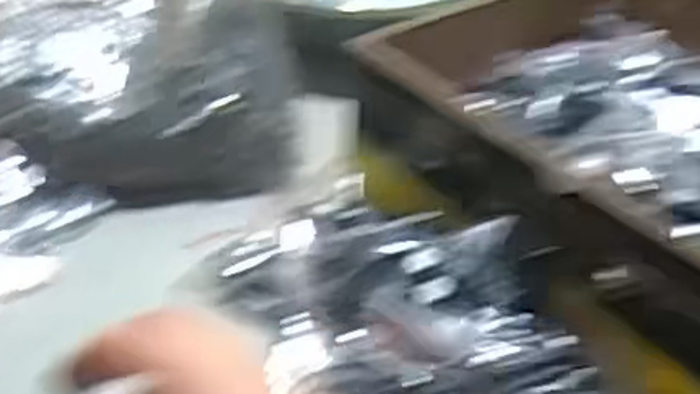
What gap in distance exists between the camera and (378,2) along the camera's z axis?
32.60 inches

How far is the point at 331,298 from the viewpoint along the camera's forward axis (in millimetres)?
532

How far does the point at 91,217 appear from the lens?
1.906 feet

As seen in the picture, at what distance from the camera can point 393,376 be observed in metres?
0.472

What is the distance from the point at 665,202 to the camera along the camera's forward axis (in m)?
0.506

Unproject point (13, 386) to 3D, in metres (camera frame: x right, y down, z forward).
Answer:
(-0.163, 0.093, 0.478)

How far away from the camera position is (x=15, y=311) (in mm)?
516

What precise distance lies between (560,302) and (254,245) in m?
0.160

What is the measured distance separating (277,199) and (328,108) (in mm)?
68

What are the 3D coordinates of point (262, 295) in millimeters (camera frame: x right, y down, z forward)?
(-47, 52, 538)

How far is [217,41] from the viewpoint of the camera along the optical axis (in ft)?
2.053

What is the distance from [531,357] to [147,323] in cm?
18.9

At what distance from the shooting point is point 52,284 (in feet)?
1.746

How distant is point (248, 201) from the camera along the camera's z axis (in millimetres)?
608

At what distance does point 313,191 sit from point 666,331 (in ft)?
0.664

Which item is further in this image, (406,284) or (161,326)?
(406,284)

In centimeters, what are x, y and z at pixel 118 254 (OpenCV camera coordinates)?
(-13.0, 3.3, 55.5)

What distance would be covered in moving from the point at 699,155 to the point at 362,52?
0.176m

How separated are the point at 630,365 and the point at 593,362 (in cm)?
1.5
